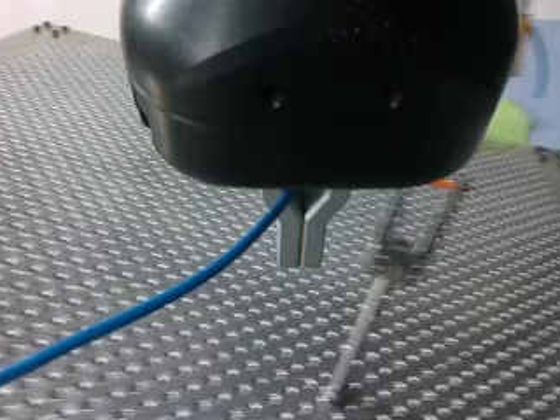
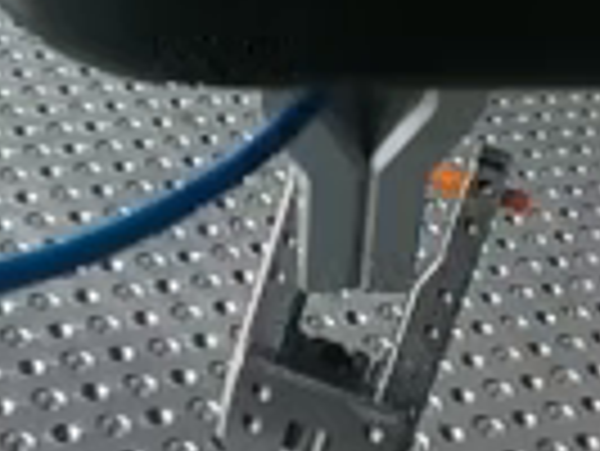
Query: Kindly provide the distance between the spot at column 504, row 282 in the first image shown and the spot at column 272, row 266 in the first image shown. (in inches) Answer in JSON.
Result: {"result_in": 8.6}
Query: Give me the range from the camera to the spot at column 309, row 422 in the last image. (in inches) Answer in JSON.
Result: {"result_in": 8.7}
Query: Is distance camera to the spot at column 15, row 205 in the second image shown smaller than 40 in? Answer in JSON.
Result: {"result": true}
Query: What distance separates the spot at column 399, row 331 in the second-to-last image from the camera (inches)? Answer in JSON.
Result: {"result_in": 15.9}
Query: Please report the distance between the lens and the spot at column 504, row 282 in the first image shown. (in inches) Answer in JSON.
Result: {"result_in": 19.3}
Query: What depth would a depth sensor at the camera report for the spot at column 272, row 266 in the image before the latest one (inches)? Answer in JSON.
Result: {"result_in": 17.2}
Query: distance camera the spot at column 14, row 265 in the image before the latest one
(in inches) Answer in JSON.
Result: {"result_in": 14.9}
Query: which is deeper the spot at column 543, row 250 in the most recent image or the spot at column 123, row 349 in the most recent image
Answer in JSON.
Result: {"result": "spot at column 543, row 250 in the most recent image"}
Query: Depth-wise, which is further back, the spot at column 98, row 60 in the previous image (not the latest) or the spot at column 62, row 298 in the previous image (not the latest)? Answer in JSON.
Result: {"result": "spot at column 98, row 60 in the previous image (not the latest)"}
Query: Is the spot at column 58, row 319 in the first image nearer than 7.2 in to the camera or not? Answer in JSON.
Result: {"result": false}
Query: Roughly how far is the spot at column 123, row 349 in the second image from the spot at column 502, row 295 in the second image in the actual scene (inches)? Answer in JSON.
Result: {"result_in": 5.7}
